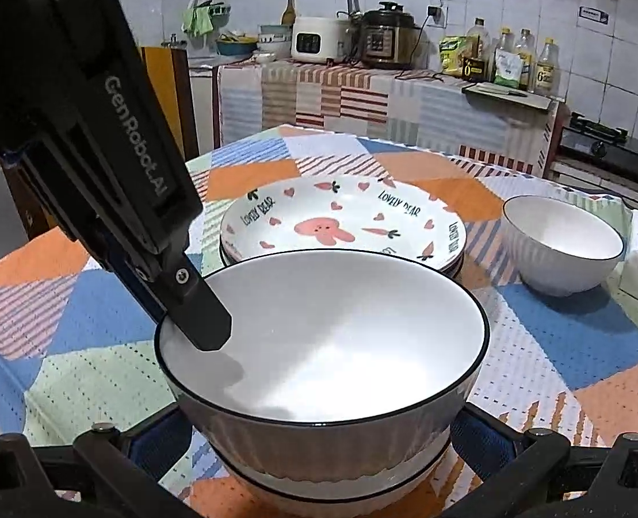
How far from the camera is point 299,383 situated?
0.578 ft

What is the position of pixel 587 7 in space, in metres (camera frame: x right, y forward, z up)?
(0.997, 1.184, 0.994)

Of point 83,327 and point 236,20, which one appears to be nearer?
point 83,327

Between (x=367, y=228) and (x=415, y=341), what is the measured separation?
234 mm

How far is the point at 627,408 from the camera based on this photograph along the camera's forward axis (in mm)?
231

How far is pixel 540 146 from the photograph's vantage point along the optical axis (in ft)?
3.847

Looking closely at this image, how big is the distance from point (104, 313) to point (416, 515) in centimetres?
28.1

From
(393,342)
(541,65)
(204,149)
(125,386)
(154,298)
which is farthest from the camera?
(204,149)

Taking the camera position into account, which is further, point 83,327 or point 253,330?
point 83,327

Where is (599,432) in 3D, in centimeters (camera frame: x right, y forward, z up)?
(18.2, 21.8, -10.6)

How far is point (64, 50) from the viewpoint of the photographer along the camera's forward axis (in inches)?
2.69

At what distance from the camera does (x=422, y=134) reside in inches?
54.16

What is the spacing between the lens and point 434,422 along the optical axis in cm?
10.7

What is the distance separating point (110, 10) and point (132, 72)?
1.6cm

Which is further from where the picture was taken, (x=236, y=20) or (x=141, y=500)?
(x=236, y=20)

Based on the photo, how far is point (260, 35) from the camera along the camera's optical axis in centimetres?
181.8

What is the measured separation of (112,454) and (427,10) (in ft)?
6.112

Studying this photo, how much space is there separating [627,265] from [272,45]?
181.1 centimetres

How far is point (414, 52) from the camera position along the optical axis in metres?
1.629

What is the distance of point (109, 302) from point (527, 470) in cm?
34.8

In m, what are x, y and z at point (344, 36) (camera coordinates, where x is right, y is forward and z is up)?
(0.102, 1.596, 0.918)

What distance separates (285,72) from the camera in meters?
1.543

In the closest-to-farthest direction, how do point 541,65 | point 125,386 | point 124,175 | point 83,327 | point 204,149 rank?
point 124,175 < point 125,386 < point 83,327 < point 541,65 < point 204,149
